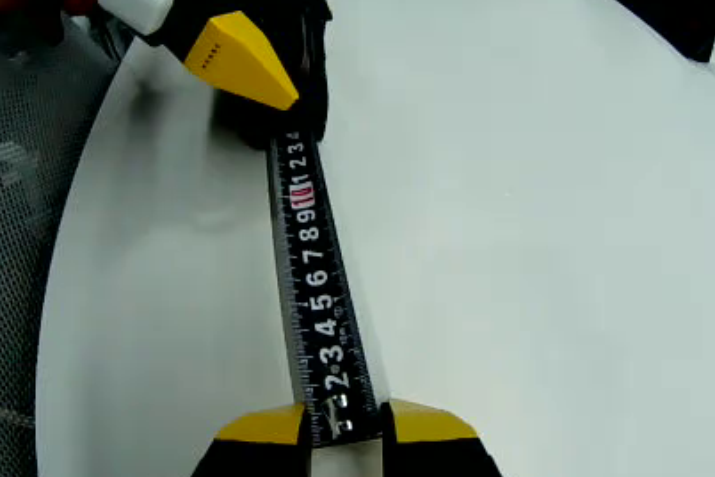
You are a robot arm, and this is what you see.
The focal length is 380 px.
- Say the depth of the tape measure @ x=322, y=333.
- approximately 12.7 centimeters
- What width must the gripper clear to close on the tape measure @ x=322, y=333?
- approximately 2.5 centimeters
